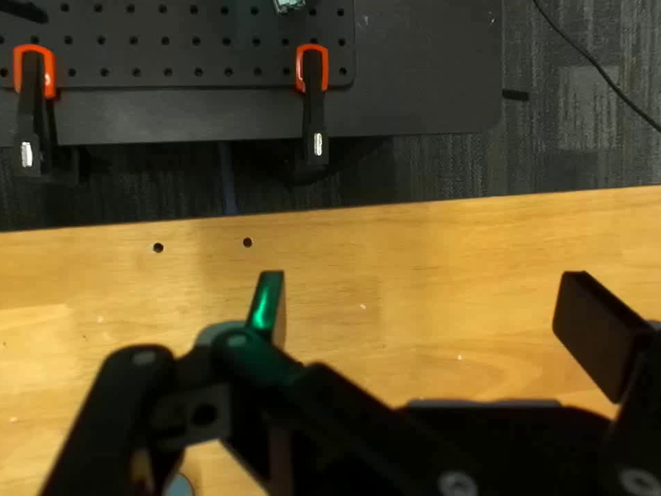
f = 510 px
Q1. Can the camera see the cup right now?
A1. No

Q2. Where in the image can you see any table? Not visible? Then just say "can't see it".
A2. <477, 233>

